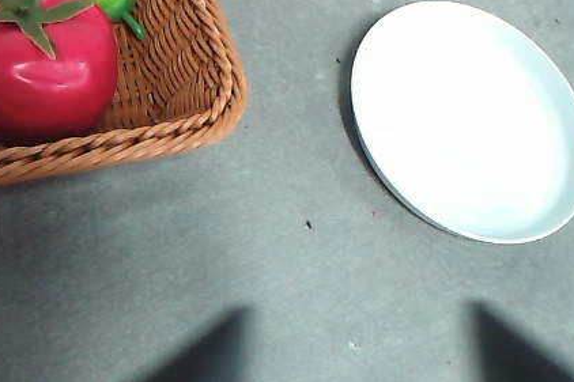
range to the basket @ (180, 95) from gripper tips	0.239 m.
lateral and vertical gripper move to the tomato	0.142 m to the left / 0.011 m up.
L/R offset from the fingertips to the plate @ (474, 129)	0.078 m to the right.
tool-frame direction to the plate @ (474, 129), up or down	Down.
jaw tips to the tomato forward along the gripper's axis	0.144 m.
